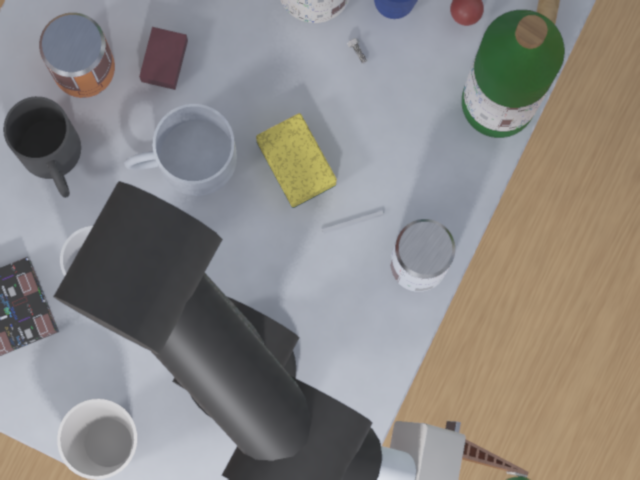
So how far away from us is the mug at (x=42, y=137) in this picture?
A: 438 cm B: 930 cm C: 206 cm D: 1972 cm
C
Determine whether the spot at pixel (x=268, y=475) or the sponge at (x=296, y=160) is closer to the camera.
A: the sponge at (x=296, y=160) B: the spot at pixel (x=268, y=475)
B
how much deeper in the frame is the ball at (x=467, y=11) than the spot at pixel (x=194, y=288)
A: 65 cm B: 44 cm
A
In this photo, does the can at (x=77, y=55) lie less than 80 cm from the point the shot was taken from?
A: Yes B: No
B
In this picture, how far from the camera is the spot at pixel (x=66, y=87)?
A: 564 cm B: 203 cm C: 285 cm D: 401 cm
B
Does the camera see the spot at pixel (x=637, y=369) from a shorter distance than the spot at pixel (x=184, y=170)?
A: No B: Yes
A
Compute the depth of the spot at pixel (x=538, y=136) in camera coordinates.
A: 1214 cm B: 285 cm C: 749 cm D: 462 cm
B
